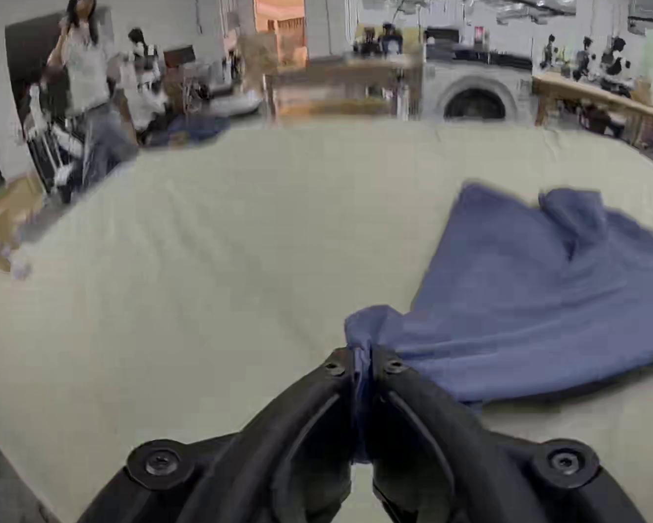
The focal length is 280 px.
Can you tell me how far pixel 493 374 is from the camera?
0.160 m

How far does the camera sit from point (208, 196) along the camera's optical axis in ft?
1.637

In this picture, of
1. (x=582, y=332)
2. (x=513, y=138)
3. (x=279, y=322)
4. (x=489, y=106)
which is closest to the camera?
(x=582, y=332)

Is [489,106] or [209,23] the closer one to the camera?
[489,106]

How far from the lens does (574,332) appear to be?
168mm

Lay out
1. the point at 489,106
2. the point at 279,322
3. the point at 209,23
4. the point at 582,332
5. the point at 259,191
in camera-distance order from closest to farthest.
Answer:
the point at 582,332, the point at 279,322, the point at 259,191, the point at 489,106, the point at 209,23

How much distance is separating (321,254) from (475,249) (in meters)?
0.194

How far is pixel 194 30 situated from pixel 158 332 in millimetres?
6364

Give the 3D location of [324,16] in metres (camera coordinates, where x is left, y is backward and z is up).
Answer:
(0.194, -4.173, 4.881)

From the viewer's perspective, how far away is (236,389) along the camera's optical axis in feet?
0.763

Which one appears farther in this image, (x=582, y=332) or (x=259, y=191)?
(x=259, y=191)

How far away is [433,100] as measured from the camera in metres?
1.128

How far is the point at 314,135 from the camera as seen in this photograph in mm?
733

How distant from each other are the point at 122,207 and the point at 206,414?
514 millimetres

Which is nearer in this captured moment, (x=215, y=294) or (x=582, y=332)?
(x=582, y=332)

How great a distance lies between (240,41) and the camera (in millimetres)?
1138

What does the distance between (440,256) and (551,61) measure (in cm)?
682.7

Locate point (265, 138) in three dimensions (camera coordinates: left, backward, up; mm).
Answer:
(184, -745, 347)

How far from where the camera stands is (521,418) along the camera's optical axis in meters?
0.176

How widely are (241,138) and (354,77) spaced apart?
2.709ft

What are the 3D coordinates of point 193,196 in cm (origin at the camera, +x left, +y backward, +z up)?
(26.6, -50.7, 12.0)

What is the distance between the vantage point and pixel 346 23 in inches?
169.54

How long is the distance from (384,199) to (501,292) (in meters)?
0.249
